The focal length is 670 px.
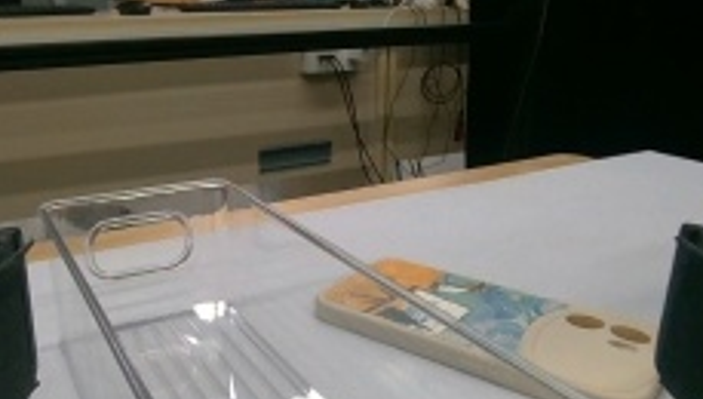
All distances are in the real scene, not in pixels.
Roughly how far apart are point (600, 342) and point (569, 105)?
1404 millimetres

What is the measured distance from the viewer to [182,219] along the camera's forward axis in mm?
333

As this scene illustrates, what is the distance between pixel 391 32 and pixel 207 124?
0.486 m

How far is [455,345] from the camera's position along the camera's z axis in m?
0.204

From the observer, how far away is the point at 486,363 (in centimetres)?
19.3

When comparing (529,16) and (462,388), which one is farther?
(529,16)

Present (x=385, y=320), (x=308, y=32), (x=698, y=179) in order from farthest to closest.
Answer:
(x=308, y=32), (x=698, y=179), (x=385, y=320)

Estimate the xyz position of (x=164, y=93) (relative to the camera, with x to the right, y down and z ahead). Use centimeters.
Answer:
(-42.8, -24.2, 148.2)

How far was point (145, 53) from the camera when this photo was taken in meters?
1.136

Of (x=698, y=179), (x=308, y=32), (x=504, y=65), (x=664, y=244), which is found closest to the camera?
(x=664, y=244)

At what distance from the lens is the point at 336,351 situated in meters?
0.277

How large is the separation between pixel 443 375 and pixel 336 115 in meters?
1.561

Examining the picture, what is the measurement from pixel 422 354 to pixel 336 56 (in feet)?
4.961

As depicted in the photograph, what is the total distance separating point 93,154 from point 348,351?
1.314 metres

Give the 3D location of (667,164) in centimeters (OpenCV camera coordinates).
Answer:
(31.3, -3.5, 70.7)

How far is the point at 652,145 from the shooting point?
5.227 ft

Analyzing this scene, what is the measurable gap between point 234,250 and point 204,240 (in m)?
0.017

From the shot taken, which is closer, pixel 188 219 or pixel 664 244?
pixel 188 219

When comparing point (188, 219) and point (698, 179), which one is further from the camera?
point (698, 179)

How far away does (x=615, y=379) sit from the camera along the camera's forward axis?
299 mm

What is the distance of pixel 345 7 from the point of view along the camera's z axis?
6.028ft

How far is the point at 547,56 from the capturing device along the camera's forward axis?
1.578 metres

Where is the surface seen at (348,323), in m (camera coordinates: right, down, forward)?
(-0.002, 0.049, 0.264)
